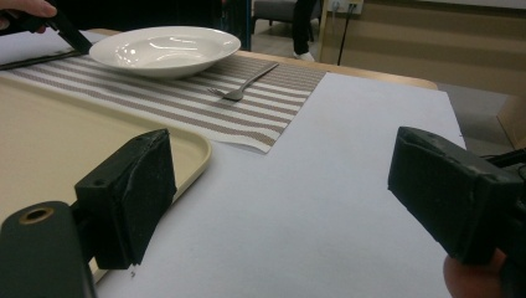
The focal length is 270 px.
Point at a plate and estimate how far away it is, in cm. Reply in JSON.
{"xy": [159, 52], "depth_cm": 45.2}
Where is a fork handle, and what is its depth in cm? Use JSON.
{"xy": [271, 66], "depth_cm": 43.6}
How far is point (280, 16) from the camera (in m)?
2.893
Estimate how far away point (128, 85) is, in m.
0.362
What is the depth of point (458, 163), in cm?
7.0
